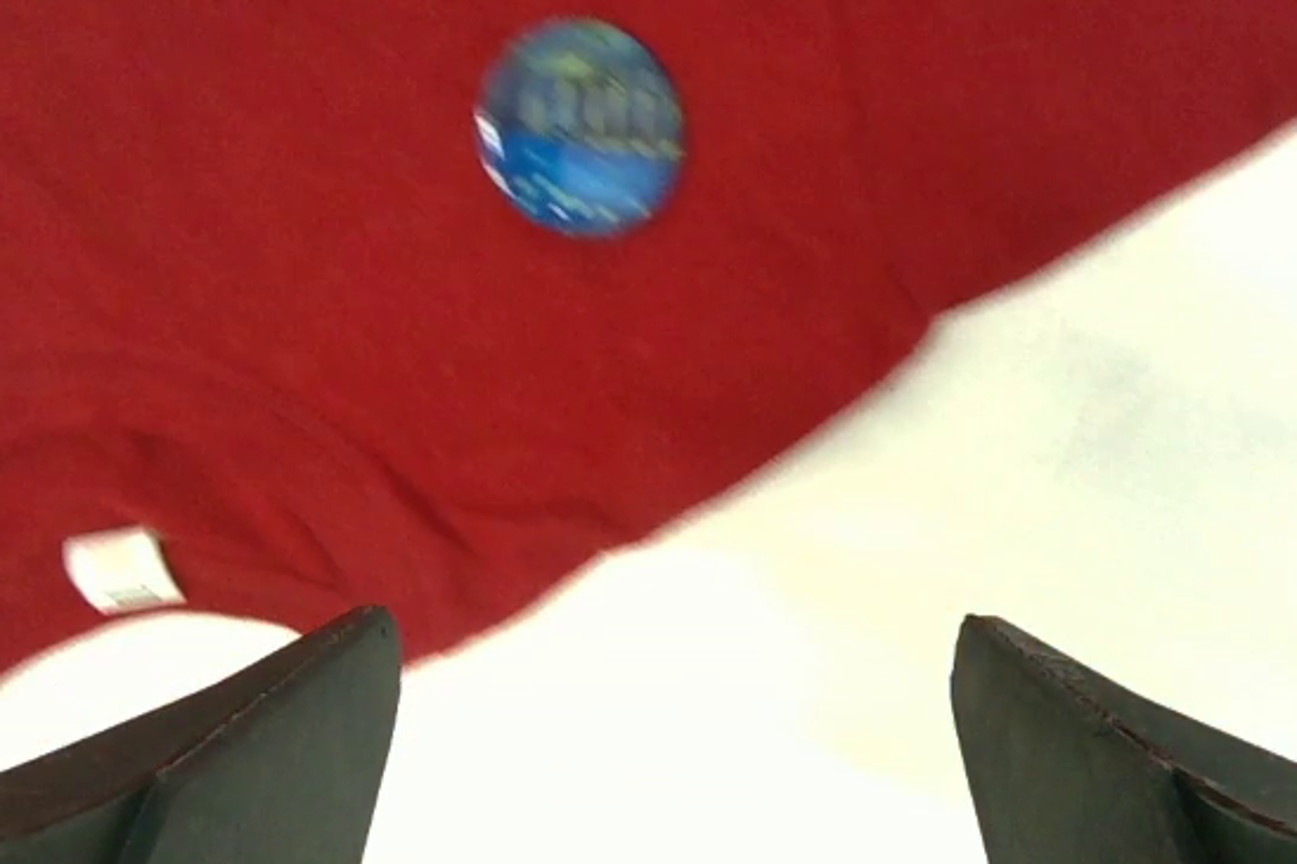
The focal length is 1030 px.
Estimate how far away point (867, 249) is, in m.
0.232
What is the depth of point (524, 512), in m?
0.264
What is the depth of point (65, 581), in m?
0.283
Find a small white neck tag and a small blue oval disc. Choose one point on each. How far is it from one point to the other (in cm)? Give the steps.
Small white neck tag: pixel (119, 571), depth ≈ 27.9 cm
Small blue oval disc: pixel (578, 107), depth ≈ 22.2 cm
Difference in the image plane ≈ 16.8 cm
Depth difference = 27.9 - 22.2 = 5.7 cm
Distance = √(difference in the image plane² + depth difference²) = √(16.8² + 5.7²) = 17.7 cm
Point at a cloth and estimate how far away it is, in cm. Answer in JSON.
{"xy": [278, 358], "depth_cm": 25.0}
